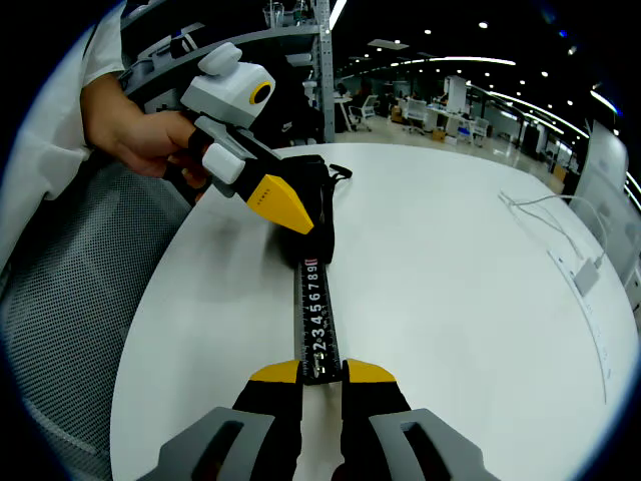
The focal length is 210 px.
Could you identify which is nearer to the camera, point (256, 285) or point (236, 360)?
point (236, 360)

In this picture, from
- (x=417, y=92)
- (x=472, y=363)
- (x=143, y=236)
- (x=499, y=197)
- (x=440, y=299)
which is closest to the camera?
(x=472, y=363)

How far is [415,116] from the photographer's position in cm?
334.1

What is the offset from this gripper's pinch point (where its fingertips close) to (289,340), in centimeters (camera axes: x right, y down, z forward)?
(-2.8, 0.1, 2.3)

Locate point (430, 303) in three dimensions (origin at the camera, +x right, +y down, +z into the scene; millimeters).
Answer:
(91, 40, 160)

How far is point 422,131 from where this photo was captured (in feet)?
10.976

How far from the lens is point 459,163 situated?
16.12 inches

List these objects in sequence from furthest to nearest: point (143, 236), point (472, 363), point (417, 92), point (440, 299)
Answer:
point (417, 92)
point (143, 236)
point (440, 299)
point (472, 363)

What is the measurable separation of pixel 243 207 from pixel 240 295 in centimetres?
16.0

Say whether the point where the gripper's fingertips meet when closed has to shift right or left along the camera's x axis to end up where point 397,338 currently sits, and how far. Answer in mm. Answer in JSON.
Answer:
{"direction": "right", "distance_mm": 51}

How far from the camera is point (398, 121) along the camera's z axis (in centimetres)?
380.8

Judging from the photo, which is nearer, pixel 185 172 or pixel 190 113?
pixel 190 113

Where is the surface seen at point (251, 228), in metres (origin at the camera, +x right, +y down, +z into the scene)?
(-0.087, -0.032, 0.252)

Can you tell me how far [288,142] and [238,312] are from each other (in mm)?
1058

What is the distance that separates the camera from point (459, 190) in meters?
0.303

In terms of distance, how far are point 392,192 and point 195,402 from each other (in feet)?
1.106

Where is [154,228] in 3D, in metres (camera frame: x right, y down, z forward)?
(-0.254, -0.040, 0.247)

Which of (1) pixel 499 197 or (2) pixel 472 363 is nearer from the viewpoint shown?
(2) pixel 472 363

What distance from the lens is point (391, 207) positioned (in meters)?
0.267

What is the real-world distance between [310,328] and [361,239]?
12.7 centimetres

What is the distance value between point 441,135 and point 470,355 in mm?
4277

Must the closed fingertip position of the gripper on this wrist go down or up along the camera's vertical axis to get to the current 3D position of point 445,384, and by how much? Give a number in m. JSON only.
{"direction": "down", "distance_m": 0.028}

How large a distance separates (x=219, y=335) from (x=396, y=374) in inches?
5.41

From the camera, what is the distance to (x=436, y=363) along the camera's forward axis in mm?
122

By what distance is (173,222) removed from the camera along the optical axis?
286mm

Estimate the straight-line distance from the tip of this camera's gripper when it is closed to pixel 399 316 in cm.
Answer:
6.5

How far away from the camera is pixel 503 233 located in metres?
0.217
